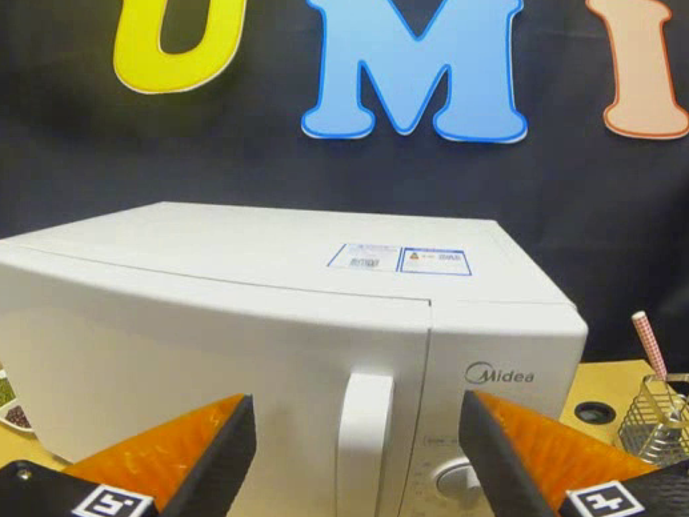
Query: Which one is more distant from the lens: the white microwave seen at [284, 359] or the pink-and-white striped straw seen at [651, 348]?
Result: pink-and-white striped straw
